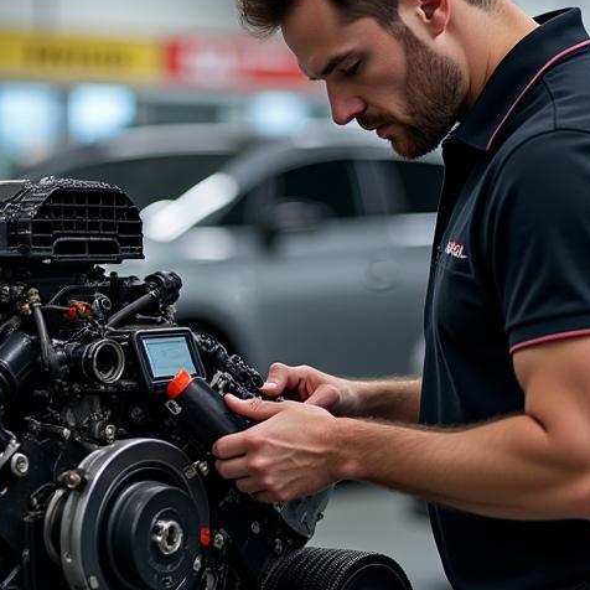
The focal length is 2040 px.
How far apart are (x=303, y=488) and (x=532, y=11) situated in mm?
18945

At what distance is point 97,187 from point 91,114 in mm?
15452

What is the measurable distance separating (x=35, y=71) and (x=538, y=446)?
15.3 metres

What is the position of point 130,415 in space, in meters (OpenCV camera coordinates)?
(-0.20, 0.15, 2.53)

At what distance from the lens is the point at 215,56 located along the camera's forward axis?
1951 cm

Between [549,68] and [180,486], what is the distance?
2.18 feet

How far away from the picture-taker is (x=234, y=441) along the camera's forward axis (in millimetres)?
2432

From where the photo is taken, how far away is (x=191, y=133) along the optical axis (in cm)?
1044

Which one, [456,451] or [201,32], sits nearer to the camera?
[456,451]

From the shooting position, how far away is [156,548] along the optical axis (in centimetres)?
238

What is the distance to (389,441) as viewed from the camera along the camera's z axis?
233 centimetres

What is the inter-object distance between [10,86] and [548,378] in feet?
49.7

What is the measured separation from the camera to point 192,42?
19208 millimetres

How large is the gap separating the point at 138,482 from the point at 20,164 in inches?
561

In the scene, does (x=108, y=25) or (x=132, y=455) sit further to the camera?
(x=108, y=25)

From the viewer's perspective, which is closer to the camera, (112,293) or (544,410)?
(544,410)

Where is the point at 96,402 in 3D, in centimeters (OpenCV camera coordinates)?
(-24, 13, 250)

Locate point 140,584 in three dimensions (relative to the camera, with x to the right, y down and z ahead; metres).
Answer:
(-0.18, 0.34, 2.37)

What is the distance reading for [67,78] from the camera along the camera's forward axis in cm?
1741

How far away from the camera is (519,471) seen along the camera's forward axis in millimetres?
2215

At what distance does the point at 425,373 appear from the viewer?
8.38ft

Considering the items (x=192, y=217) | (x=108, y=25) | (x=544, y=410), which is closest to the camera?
(x=544, y=410)

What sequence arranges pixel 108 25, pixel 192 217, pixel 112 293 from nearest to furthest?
pixel 112 293
pixel 192 217
pixel 108 25
